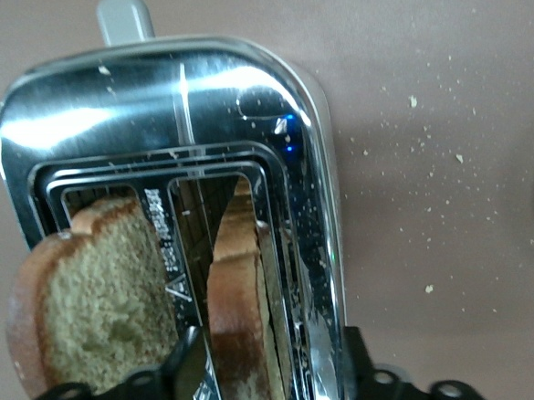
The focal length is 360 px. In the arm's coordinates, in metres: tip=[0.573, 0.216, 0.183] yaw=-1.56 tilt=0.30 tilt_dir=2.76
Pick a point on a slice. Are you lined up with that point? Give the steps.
Slice: at (92, 316)
Where the gripper would land: (272, 342)
Offset right in the picture ≈ -0.073 m
Offset up in the picture ≈ 0.023 m
Picture right, in the arm's axes = (cos(yaw), sin(yaw)) = (cos(-1.56), sin(-1.56)) = (0.011, -1.000)
Picture up, in the arm's axes = (-sin(yaw), cos(yaw)) = (1.000, 0.011)
Move = offset right · picture right + offset up · picture up = -0.073 · (0.011, -1.000) + 0.023 · (1.000, 0.011) = (0.022, 0.073) m
Goal = tip + move = (0.573, 0.216) + (0.022, 0.073) = (0.595, 0.289) m
Length of the move = √(0.022² + 0.073²) = 0.076 m
Lined up (within 0.02 m)? 0.076 ≥ 0.02, so no
